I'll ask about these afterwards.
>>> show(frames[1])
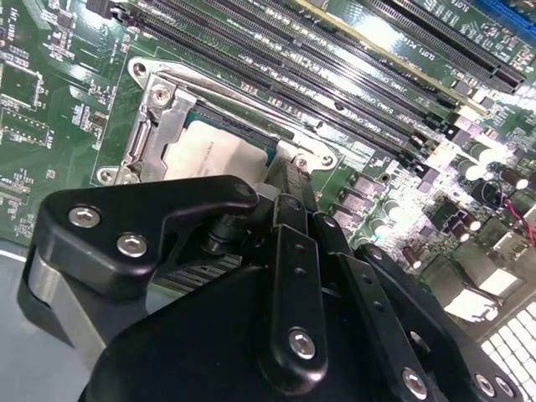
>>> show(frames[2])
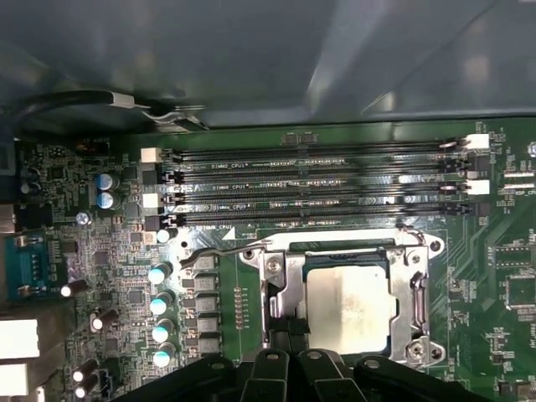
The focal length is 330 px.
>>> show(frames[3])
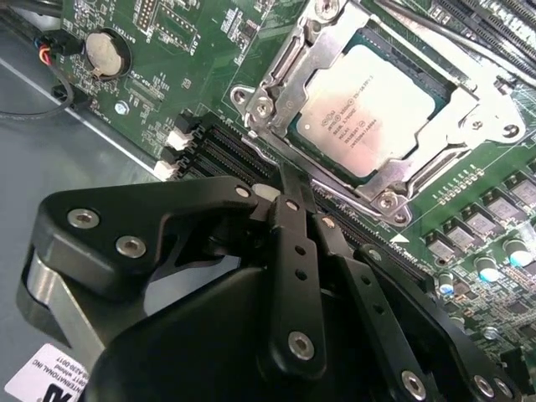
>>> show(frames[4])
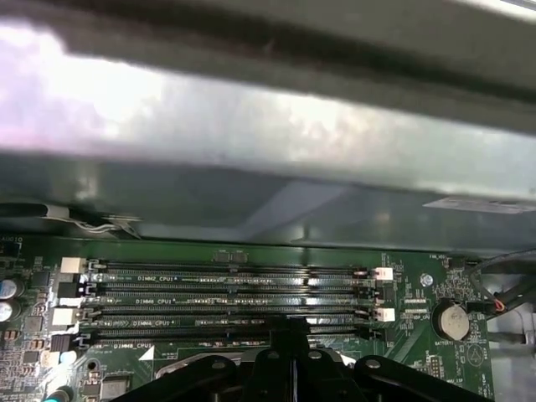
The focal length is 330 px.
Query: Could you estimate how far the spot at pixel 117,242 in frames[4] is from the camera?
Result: around 159 millimetres
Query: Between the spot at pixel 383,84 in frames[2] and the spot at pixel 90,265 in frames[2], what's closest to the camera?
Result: the spot at pixel 383,84 in frames[2]
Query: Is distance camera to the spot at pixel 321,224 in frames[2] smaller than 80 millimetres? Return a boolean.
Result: false
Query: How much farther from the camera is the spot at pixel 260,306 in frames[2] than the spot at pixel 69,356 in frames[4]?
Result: 31 millimetres
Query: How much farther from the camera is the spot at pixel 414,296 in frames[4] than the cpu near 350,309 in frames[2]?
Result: 35 millimetres
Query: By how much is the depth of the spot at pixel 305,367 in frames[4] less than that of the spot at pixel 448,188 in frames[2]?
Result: 63 millimetres
